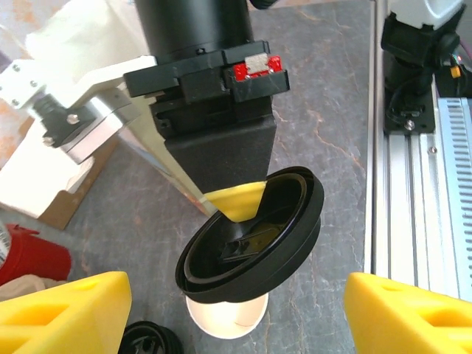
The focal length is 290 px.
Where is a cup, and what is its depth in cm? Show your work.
Location: (225, 321)
Edge pixels: (192, 318), (263, 315)
Apparent size = √((263 − 192)² + (318 − 315)²) = 71 px
Actual size ≈ 7.4 cm
Distance from the camera = focal length × actual size ÷ apparent size = 290 × 7.4 ÷ 71 = 30.2 cm
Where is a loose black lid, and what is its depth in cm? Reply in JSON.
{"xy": [147, 341], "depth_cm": 36.3}
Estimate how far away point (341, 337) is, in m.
0.349
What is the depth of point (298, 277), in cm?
39.2
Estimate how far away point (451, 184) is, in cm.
39.9
